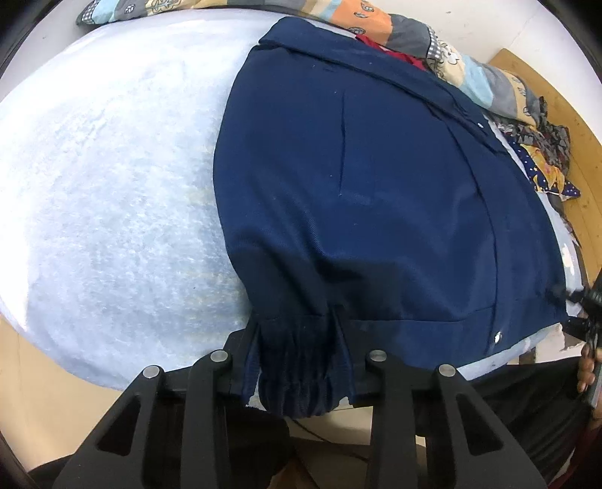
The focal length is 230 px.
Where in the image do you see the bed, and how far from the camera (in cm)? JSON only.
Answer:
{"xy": [113, 195], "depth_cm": 9.6}

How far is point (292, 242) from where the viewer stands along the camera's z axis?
114 millimetres

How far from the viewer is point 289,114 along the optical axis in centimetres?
14.6

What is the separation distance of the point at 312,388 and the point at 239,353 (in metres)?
0.043

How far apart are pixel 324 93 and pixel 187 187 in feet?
0.493

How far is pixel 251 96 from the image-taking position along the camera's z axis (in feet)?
0.467

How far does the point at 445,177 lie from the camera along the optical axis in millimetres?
178

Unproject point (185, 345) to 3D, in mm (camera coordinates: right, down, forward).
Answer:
(-51, 42, 90)

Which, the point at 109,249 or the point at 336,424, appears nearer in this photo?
the point at 109,249

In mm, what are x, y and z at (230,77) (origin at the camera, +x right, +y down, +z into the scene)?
(-62, -159, 161)

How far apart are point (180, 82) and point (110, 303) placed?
18.7 cm

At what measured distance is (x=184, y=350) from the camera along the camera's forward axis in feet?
0.294

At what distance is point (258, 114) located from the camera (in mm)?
138

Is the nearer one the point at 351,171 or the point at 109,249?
the point at 109,249

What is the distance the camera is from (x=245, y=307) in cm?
10.6

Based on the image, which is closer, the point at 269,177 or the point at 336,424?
the point at 269,177

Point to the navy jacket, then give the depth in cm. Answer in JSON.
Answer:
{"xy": [376, 195], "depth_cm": 13.9}

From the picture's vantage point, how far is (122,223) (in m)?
0.093

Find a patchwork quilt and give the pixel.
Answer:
(452, 64)

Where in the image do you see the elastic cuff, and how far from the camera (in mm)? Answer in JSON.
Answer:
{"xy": [297, 375], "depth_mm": 98}

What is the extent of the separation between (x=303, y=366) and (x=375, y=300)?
0.054m
